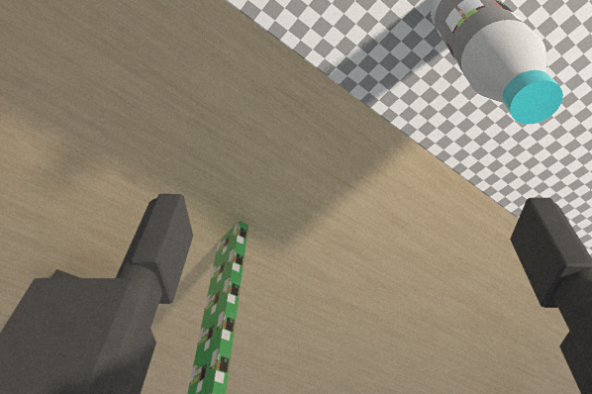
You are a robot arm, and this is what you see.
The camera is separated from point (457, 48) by 31.1 centimeters.
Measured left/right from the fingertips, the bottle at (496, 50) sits 10.3 centimeters to the right.
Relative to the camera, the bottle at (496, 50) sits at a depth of 27.3 centimeters.
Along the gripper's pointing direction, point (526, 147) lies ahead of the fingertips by 30.4 centimeters.
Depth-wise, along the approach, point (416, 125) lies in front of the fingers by 30.0 centimeters.
